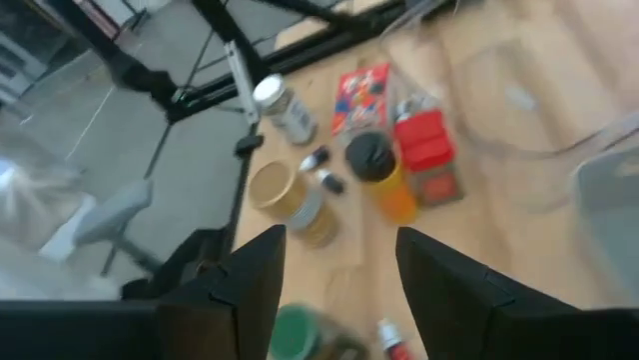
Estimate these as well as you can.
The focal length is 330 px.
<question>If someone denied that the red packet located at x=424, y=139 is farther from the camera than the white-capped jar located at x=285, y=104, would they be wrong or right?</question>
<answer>right</answer>
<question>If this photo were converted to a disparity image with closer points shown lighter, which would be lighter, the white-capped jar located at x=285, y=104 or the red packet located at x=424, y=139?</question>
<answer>the red packet</answer>
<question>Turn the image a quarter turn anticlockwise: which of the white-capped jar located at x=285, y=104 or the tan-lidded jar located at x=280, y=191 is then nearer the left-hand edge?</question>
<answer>the white-capped jar</answer>
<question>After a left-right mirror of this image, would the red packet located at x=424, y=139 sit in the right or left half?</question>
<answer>left</answer>
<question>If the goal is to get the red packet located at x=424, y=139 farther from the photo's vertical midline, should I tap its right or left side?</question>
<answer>left</answer>
